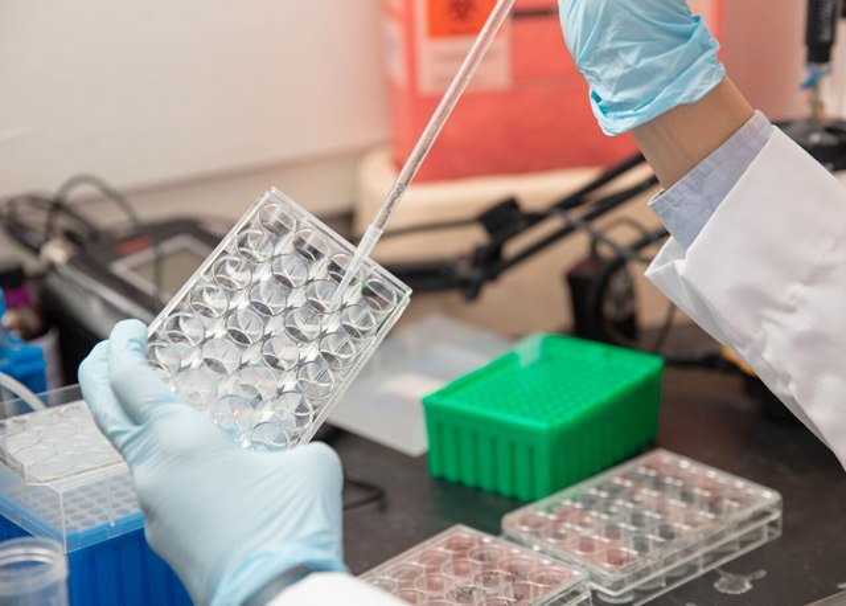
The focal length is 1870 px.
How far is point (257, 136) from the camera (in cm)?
138.0
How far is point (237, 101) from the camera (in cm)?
136.7
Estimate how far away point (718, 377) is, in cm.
122.8
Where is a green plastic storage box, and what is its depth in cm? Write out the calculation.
Location: (542, 417)
Opposite edges: (428, 451), (658, 385)
Apparent span = √((658 - 428)² + (451 - 385)²) = 239 px
Actual span ≈ 13.9 cm
Distance from the camera = focal length · actual span / apparent span = 1870 · 13.9 / 239 = 108.8 cm
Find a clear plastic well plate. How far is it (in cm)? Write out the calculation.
Location: (272, 327)
Opposite edges: (204, 412), (344, 240)
Apparent span = √((344 - 204)² + (412 - 240)²) = 222 px
Actual span ≈ 10.9 cm
Distance from the camera = focal length · actual span / apparent span = 1870 · 10.9 / 222 = 91.8 cm
